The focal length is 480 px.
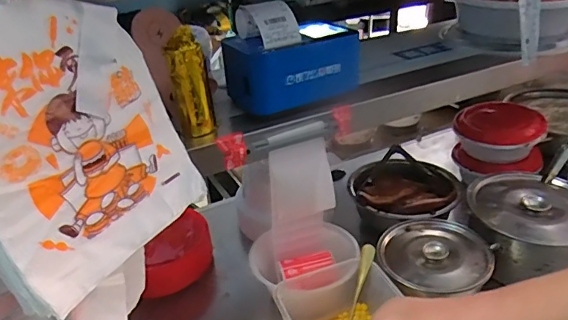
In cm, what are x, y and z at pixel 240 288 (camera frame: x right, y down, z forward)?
(-8.9, 26.1, 96.7)

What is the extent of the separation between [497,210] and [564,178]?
152mm

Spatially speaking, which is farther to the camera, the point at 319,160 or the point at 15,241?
the point at 319,160

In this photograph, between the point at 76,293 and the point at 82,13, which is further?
the point at 82,13

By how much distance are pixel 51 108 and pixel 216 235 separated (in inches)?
23.62

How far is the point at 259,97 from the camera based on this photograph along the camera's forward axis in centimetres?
65.3

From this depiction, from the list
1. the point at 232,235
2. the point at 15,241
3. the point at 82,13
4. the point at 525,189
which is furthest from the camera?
the point at 232,235

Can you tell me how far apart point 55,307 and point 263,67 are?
37.1 cm

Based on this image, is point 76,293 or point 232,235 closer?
point 76,293

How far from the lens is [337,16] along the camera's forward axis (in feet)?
3.404

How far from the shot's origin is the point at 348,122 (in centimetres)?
69.1

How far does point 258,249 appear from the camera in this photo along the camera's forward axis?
759 mm

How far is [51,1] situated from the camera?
1.471 ft

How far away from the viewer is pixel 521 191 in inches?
30.90

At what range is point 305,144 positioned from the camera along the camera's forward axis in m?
0.652

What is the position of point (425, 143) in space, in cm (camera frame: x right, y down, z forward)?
(36.4, -4.3, 122.9)

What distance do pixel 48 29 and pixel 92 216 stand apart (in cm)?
17.8

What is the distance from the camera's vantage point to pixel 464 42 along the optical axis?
911 millimetres

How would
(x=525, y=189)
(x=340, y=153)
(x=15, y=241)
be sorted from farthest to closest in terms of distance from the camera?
(x=340, y=153), (x=525, y=189), (x=15, y=241)

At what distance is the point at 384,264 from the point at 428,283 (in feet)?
0.214

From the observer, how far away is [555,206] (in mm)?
742

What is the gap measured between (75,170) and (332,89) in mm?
377

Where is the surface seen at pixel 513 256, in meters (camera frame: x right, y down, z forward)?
(0.341, 0.143, 0.709)
